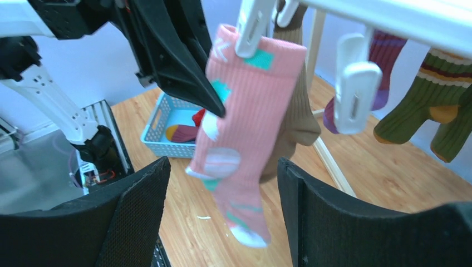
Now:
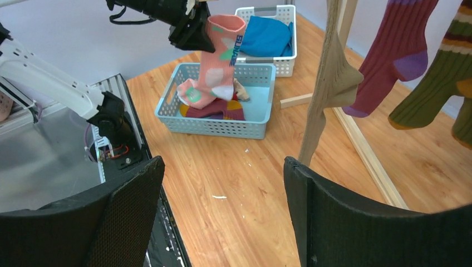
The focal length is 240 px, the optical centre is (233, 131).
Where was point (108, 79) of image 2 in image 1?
[92, 105]
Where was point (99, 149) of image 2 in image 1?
[85, 174]
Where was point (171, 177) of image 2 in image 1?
hidden
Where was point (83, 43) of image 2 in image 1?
[70, 72]
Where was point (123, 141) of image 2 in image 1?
[109, 166]
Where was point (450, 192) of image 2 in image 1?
[405, 204]
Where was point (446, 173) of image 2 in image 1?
[402, 187]
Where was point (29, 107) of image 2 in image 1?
[10, 133]
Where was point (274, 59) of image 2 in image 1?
hidden
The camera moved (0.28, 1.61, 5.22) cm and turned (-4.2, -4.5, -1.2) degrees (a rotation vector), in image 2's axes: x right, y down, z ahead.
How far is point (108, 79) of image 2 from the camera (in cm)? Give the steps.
Match in image 1: (92, 105)
Lens distortion: small
With the camera's turn undone = (92, 105) rotated by (4.2, 4.5, 1.2) degrees = (116, 86)
Shift in x = 116 - 108 = 8 px, too small to triangulate
Depth: about 85.7 cm
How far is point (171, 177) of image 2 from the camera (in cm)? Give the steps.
Match in image 1: hidden, so can't triangulate
Depth: about 59.6 cm
